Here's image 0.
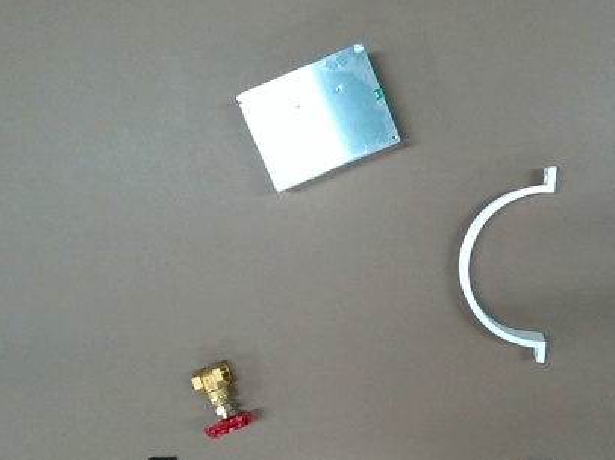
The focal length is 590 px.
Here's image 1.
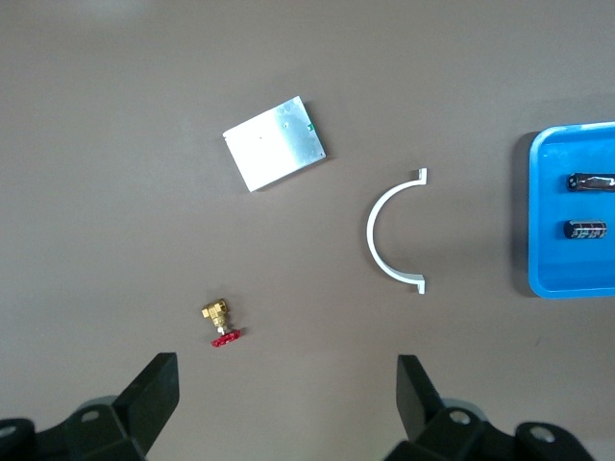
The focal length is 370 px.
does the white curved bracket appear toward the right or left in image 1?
right
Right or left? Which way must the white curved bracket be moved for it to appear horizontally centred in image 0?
left
